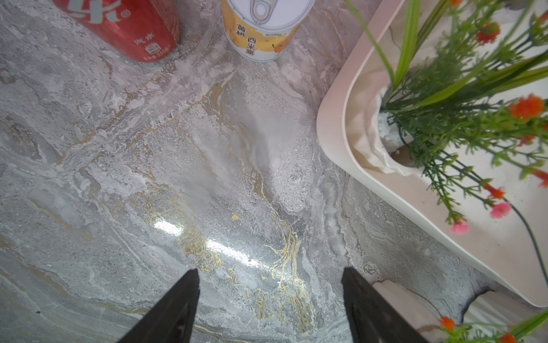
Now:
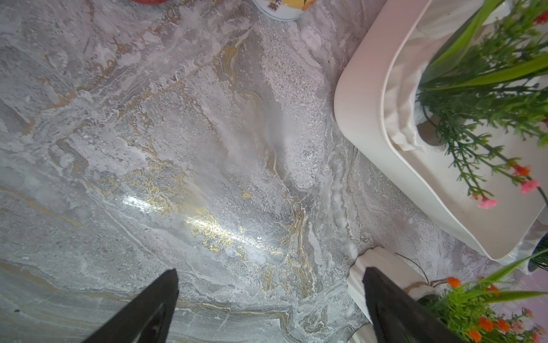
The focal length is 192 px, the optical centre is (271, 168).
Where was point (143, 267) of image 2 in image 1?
[141, 282]
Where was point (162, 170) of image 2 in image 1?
[159, 193]
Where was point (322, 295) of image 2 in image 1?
[324, 332]
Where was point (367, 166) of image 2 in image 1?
[363, 190]
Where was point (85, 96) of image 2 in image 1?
[102, 133]
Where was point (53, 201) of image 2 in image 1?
[73, 217]
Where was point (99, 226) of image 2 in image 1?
[106, 241]
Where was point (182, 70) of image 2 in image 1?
[177, 109]
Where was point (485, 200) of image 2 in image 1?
[456, 225]
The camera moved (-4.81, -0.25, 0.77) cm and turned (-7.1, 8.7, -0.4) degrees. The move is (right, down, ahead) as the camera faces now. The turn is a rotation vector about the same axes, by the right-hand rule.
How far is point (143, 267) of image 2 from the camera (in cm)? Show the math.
In image 1: (141, 282)
Lens distortion: small, but non-square pixels can throw off triangulation
Depth by eye ≈ 19.2 cm
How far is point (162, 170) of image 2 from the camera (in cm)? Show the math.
In image 1: (159, 193)
Lens distortion: small
Corrected for the turn = (159, 193) rotated by (7.1, -8.7, 0.4) degrees = (117, 169)
Disparity in x = 117 - 162 = -45 px
Pixels from centre = 117 - 271 = -154 px
Depth = (focal length * move right - pixels from centre * move ahead) / disparity = (192 * (-4.81) - (-154) * 0.77) / (-45) = (-923.52 - (-118.58)) / (-45) = -804.94 / (-45) = 17.9 cm
